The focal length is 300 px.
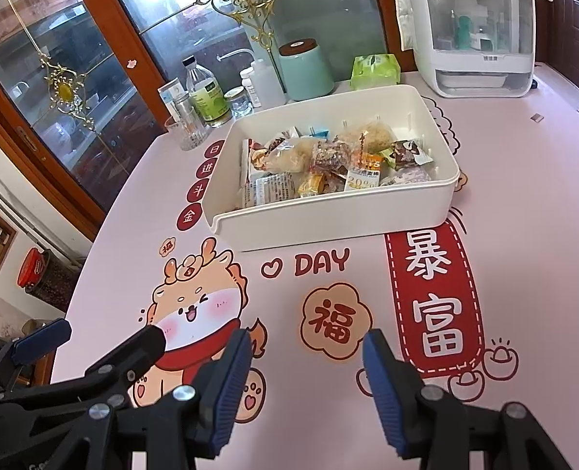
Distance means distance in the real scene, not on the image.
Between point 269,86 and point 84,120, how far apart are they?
72.1 cm

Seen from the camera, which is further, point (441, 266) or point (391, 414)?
point (441, 266)

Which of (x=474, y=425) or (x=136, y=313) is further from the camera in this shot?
(x=136, y=313)

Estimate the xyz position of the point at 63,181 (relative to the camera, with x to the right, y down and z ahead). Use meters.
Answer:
(-1.003, -0.258, 1.023)

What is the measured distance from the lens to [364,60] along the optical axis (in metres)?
0.560

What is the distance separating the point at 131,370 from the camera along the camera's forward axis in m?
0.105

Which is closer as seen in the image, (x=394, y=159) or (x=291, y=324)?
(x=291, y=324)

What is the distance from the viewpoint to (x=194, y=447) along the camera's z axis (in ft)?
0.199

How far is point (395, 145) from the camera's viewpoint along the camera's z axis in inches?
15.54

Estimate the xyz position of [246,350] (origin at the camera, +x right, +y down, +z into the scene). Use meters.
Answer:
(-0.017, 0.043, 0.106)

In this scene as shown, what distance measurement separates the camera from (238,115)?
2.304 ft

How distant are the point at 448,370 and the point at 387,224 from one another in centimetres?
17.9

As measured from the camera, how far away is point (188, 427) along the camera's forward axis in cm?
6.5

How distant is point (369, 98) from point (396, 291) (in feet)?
1.028

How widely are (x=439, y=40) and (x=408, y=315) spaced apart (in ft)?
1.598

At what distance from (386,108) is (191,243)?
389 millimetres

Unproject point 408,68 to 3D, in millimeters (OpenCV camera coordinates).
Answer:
(288, -425, 617)

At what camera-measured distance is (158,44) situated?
0.617 metres

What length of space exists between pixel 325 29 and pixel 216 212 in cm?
54.7

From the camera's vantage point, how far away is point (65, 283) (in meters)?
1.148

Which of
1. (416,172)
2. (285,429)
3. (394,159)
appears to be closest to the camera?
(285,429)

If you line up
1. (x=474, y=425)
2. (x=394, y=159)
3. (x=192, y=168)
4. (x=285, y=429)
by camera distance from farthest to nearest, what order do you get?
(x=192, y=168)
(x=394, y=159)
(x=285, y=429)
(x=474, y=425)

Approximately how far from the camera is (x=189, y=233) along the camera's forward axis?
48.3 cm
